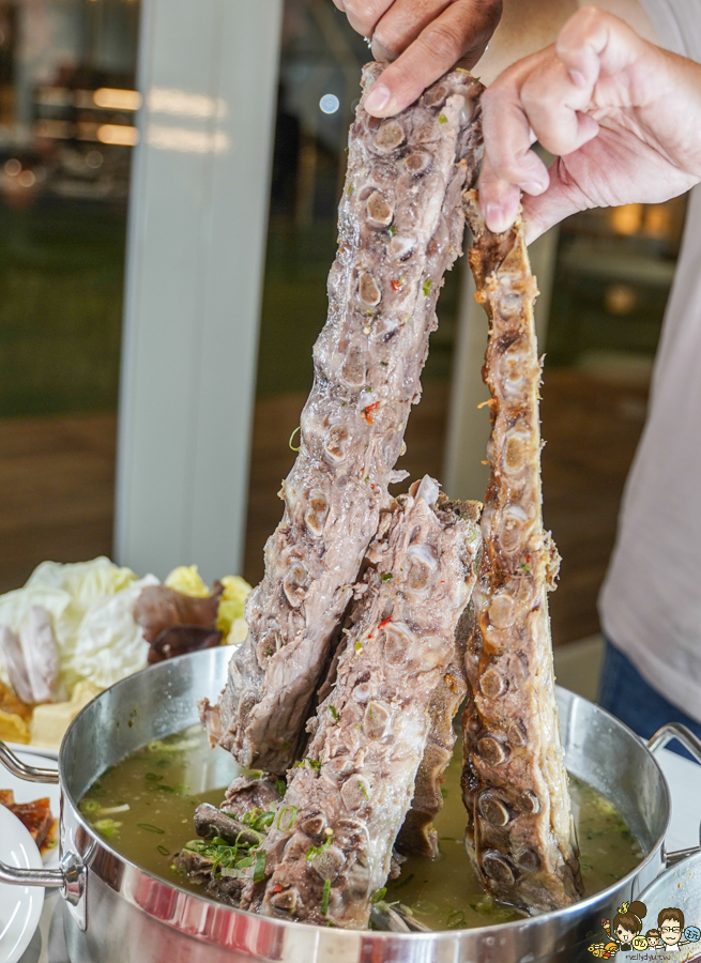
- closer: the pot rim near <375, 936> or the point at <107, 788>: pot rim near <375, 936>
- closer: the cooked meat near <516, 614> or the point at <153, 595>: cooked meat near <516, 614>
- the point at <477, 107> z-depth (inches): 28
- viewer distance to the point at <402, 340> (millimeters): 717
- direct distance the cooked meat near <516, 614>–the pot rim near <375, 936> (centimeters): 17
